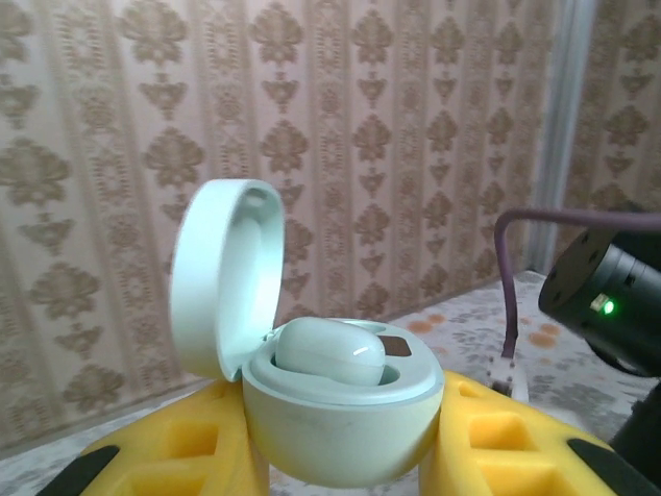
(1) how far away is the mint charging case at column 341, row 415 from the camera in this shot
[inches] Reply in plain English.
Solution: Roughly 2.4 inches from the viewpoint.
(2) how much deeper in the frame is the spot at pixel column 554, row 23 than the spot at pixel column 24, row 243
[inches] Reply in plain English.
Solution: Roughly 11.6 inches farther from the camera.
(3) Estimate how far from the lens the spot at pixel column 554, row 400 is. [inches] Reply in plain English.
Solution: I'd estimate 19.3 inches.
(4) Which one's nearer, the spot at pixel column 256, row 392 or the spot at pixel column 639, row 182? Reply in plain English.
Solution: I'd say the spot at pixel column 256, row 392.
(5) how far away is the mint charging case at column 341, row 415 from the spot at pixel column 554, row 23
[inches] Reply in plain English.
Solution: That's roughly 35.0 inches.
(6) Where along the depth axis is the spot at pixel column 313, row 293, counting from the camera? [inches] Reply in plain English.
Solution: The spot at pixel column 313, row 293 sits about 25.0 inches away.
